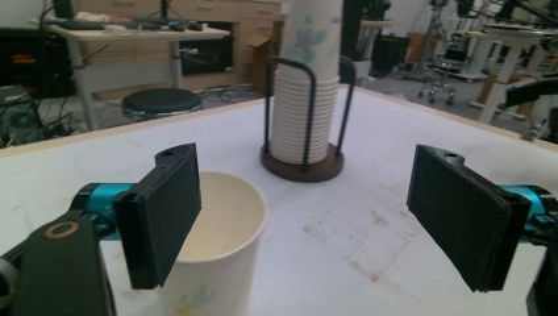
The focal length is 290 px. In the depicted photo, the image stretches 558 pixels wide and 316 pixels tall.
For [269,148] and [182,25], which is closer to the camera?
[269,148]

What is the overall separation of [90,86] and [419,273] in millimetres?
1827

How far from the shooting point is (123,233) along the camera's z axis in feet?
0.222

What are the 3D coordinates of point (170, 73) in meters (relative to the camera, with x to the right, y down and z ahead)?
(-0.725, -0.566, 1.899)

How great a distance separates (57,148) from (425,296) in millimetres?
425

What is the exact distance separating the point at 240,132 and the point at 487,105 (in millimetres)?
2677

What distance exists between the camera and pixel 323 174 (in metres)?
0.330

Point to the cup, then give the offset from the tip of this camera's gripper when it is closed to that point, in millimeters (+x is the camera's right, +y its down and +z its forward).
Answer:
(219,242), offset (-50, 50, 78)

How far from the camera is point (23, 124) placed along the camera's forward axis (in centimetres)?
133.2

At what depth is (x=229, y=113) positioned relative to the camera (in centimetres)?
50.3

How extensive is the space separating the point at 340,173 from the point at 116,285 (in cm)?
25.5

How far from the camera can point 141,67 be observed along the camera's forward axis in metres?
1.751

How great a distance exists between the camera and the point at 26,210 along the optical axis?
0.254m

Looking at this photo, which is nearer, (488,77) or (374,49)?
(488,77)

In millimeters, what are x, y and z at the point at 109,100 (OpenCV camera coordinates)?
(-1344, -454, 2254)

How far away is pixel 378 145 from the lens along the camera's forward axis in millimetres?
438

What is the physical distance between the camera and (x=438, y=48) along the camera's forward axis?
439.1 cm

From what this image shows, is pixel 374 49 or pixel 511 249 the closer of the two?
pixel 511 249
